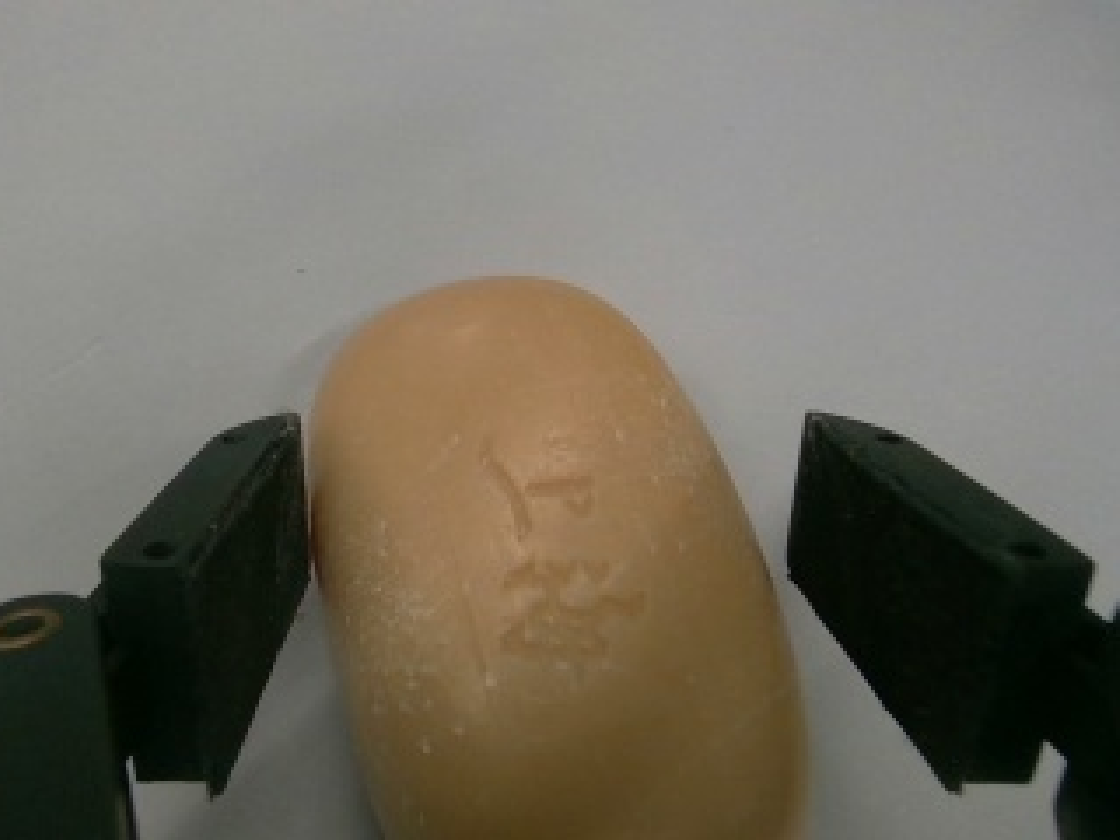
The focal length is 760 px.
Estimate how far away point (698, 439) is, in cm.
9.9
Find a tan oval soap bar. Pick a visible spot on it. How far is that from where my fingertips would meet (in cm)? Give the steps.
Where the fingertips would meet: at (534, 470), depth: about 11.4 cm
Tan oval soap bar: at (565, 656), depth: about 8.8 cm
Ahead = object depth - fingertip depth = 8.8 - 11.4 = -2.6 cm
Right of the fingertips: about 0.2 cm
Down from the fingertips: about 2.0 cm
Total distance = sqrt(ahead^2 + right^2 + down^2) = sqrt((-2.6)^2 + 0.2^2 + 2.0^2) = 3.3 cm
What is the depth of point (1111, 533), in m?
0.12
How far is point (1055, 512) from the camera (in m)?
0.12
